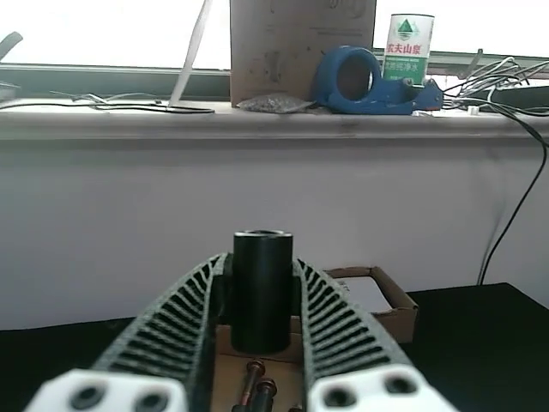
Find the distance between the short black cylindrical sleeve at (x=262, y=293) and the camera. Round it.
13 cm
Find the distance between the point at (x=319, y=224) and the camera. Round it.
53 cm
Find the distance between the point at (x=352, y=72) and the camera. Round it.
50 cm
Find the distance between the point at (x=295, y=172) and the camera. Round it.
50 cm
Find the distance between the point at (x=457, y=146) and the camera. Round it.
53 cm
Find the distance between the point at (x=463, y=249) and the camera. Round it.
58 cm
